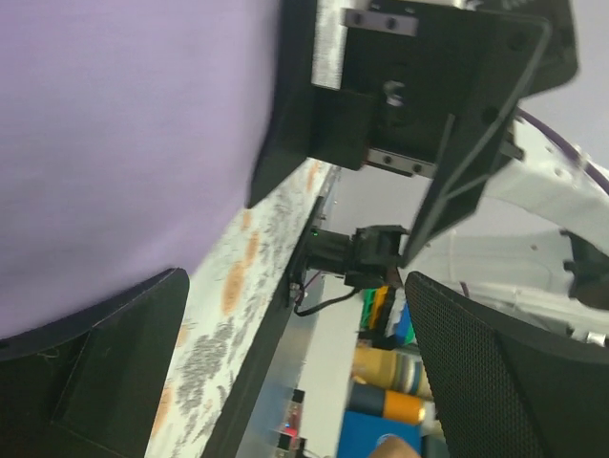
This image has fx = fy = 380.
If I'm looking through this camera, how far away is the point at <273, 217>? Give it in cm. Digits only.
36.4
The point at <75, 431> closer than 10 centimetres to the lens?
yes
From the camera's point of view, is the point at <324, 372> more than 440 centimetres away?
no
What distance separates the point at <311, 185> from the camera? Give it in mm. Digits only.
528
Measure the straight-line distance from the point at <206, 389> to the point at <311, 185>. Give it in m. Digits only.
0.324
